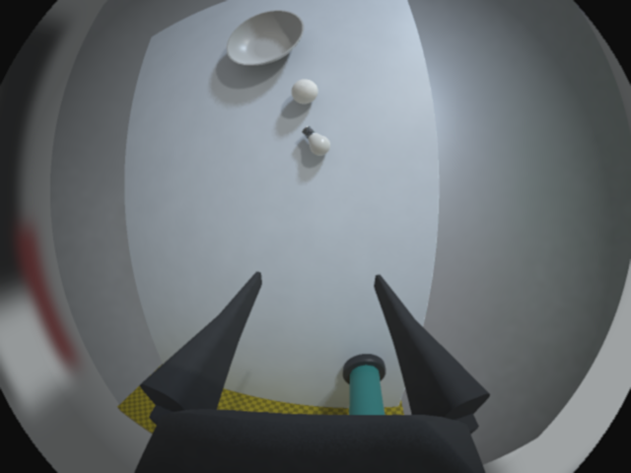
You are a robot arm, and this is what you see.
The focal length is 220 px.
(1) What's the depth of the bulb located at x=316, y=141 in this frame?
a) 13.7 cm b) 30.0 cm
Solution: b
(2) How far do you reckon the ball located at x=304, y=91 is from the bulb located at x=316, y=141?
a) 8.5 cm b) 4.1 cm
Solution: a
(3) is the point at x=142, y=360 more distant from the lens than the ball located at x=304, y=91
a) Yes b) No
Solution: a
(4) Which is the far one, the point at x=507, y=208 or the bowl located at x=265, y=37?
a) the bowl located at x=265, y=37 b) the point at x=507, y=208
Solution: b
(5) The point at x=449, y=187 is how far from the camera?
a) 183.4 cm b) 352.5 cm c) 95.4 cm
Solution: c
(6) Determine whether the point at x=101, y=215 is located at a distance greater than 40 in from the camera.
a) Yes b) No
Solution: a
